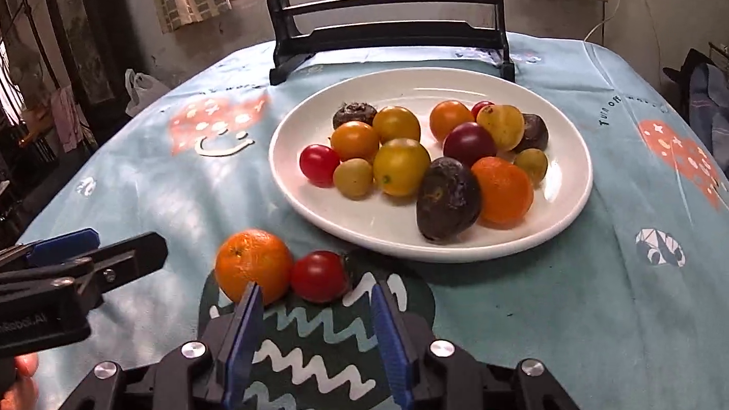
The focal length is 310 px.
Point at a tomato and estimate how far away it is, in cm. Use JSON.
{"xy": [320, 276], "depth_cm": 16.1}
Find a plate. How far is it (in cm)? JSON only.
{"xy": [563, 215], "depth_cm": 13.6}
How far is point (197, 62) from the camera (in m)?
1.278
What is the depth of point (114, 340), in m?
0.176
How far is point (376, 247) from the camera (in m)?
0.151
